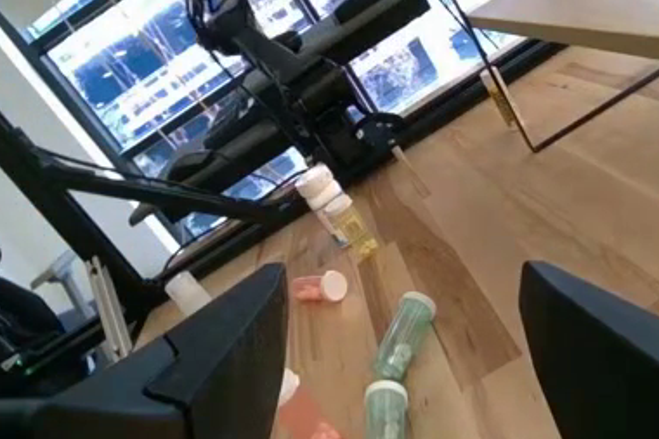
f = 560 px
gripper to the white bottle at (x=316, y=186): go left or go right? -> Left.
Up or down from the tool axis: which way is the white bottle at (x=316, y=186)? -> Down.
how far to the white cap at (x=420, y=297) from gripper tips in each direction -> Right: 3.3 centimeters, down: 16.1 centimeters, forward: 25.8 centimeters.
